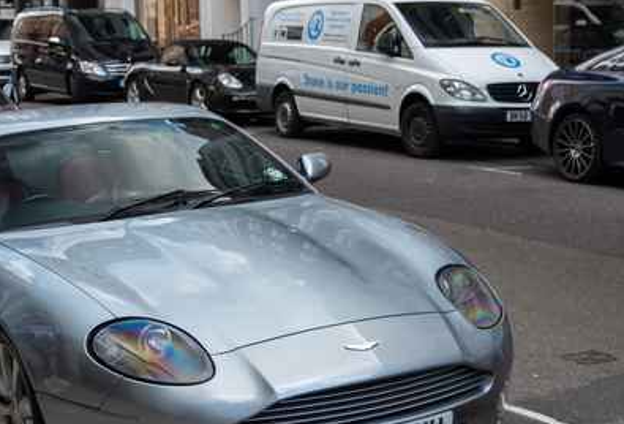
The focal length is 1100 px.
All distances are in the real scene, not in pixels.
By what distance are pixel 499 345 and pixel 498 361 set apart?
0.23ft

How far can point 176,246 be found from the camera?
4.12m

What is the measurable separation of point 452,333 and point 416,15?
1096cm

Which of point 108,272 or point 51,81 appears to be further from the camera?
point 51,81

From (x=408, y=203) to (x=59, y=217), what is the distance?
20.5 ft

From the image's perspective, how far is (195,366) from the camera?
11.1 ft

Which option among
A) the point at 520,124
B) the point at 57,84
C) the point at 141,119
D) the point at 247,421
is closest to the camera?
the point at 247,421

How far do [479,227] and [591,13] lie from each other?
12298mm

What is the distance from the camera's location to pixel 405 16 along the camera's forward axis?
14.2m

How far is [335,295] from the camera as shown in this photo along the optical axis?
3778 mm

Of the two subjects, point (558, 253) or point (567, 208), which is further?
point (567, 208)

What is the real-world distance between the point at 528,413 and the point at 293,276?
4.75 feet

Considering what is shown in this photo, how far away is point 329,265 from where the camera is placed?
4.01 meters

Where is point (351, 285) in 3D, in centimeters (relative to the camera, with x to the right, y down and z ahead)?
(14, 26, 387)

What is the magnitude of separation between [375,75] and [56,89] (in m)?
11.0

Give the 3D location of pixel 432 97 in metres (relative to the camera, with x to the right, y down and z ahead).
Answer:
(1.46, -1.39, 13.42)

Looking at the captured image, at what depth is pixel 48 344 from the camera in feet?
11.7

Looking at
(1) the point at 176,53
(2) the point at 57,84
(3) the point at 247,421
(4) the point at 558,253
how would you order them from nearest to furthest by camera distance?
(3) the point at 247,421 → (4) the point at 558,253 → (1) the point at 176,53 → (2) the point at 57,84

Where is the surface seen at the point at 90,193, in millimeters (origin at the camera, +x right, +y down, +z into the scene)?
(-945, -78, 4651)

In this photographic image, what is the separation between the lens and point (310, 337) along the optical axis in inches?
139

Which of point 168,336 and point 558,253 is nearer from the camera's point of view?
point 168,336

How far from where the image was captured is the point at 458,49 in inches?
544

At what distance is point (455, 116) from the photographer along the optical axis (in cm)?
1319
